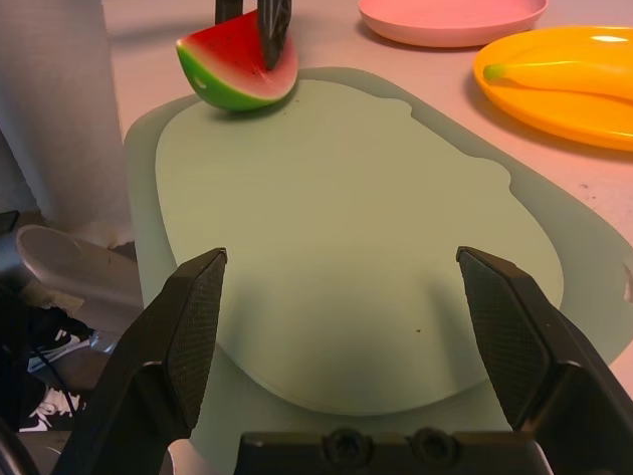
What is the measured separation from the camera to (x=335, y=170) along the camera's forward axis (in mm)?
245

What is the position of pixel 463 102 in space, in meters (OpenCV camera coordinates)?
(0.110, -0.100, 0.295)

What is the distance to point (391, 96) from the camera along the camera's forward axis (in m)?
0.30

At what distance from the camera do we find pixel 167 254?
203 millimetres

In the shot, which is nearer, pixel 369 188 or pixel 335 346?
pixel 335 346

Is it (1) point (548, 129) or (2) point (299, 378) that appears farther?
(1) point (548, 129)

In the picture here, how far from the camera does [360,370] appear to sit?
0.16m

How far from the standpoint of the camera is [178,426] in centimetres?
8.7

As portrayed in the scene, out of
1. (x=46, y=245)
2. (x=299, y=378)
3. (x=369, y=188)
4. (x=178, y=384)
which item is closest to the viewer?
(x=178, y=384)

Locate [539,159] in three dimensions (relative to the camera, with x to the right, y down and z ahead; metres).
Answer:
(0.136, -0.048, 0.243)

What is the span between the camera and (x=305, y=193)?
0.759 feet

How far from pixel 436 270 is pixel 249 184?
12.0 centimetres

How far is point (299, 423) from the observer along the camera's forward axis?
0.469 feet

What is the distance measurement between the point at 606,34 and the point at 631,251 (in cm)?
22.9

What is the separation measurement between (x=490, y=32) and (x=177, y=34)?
33.4 cm

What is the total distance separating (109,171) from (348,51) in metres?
0.68

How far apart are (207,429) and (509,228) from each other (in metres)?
0.17

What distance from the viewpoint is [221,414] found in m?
0.15

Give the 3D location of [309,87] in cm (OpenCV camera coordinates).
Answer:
(-0.5, -12.3, 32.4)

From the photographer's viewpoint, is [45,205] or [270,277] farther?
[45,205]

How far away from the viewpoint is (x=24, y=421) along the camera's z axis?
604mm

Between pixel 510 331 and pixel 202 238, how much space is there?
160 mm

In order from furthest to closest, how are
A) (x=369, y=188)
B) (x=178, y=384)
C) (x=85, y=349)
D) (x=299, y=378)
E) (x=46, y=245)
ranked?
(x=85, y=349), (x=46, y=245), (x=369, y=188), (x=299, y=378), (x=178, y=384)
